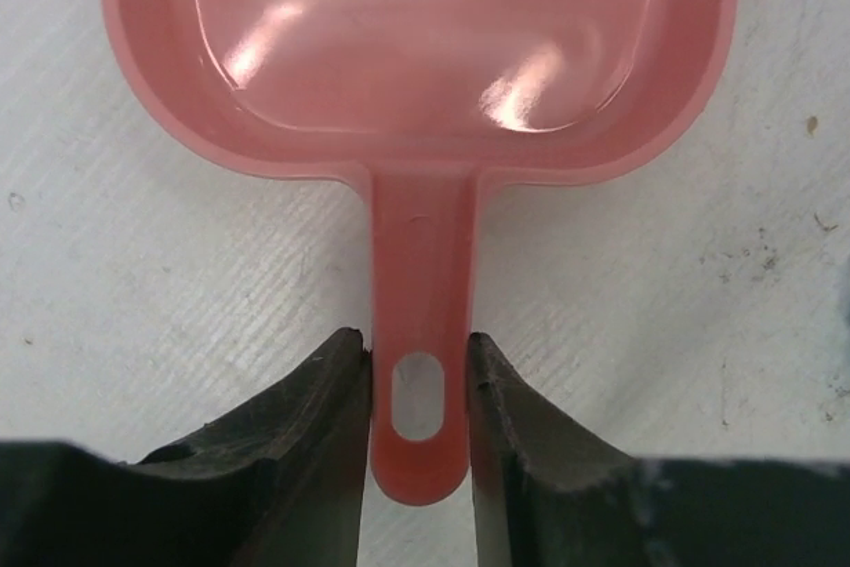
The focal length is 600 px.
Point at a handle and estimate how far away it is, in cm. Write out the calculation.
Pixel: (421, 204)
Edges: (424, 175), (424, 504)
Size in pixels = 504 - 175 = 329 px
Real size ≈ 7.7 cm
Distance from the camera = focal length × real size / size in pixels = 600 × 7.7 / 329 = 14.0 cm
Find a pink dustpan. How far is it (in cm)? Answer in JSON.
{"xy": [429, 68], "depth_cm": 15.9}
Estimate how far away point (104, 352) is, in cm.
16.8
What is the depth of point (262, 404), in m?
0.094
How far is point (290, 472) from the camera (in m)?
0.068
